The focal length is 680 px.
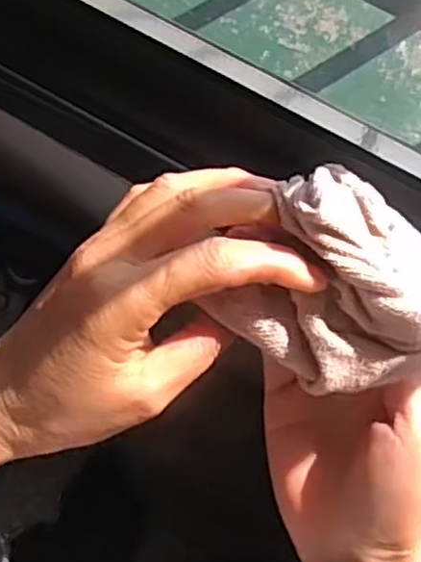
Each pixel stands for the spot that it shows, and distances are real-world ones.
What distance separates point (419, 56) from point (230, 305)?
14.23 inches

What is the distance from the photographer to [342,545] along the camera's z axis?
314 mm

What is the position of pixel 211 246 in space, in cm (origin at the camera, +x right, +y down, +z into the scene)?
(0.0, -1.2, 24.2)

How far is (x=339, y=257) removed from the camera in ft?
0.804

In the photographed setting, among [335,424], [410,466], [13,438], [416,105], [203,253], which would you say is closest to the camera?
[203,253]

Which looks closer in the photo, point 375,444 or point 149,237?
point 149,237

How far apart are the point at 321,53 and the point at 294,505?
347mm

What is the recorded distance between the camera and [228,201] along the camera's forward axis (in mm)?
256

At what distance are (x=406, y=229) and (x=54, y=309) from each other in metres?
0.154

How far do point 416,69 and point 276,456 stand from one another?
337 mm

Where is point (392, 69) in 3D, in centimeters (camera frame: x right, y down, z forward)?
(14.3, -16.6, 52.5)

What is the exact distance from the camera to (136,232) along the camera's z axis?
25.7 centimetres

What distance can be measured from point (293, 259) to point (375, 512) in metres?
0.123

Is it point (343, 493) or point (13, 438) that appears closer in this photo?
point (13, 438)

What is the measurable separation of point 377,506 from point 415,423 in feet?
0.124

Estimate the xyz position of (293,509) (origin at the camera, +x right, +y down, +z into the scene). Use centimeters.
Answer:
(3.8, 10.2, 32.6)

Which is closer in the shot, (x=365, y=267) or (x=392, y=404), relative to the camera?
(x=365, y=267)

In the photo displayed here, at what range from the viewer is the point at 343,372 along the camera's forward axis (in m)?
0.262

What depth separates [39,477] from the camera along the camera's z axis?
1.358m

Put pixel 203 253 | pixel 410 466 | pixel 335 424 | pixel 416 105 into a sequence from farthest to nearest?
pixel 416 105
pixel 335 424
pixel 410 466
pixel 203 253

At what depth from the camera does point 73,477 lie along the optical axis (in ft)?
4.493

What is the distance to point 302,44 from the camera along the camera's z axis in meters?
0.527

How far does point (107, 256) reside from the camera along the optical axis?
10.00 inches
